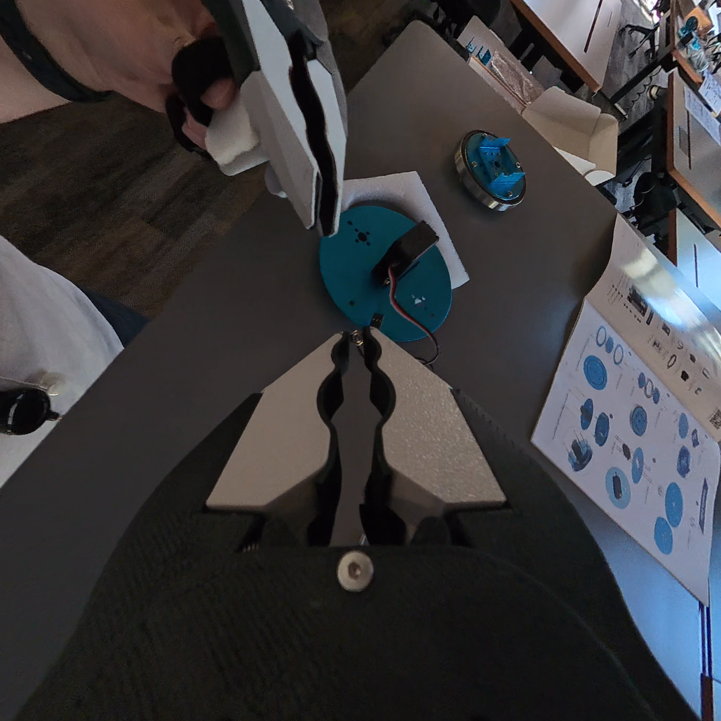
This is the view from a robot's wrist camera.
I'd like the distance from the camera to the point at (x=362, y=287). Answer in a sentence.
The camera is separated from the point at (x=362, y=287) by 23.2 centimetres.

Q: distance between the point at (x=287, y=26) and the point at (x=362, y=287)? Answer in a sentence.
From the point at (x=287, y=26) to the point at (x=362, y=287) it is 14.7 centimetres.

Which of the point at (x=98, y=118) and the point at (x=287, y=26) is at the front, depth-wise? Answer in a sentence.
Of the point at (x=98, y=118) and the point at (x=287, y=26), the camera is closer to the point at (x=287, y=26).

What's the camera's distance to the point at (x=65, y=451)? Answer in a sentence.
Along the camera's viewing axis, the point at (x=65, y=451) is 15.5 centimetres out.

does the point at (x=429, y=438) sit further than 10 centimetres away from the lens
No.

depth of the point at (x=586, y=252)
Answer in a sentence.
Relative to the camera, the point at (x=586, y=252) sits at a depth of 39.6 centimetres.

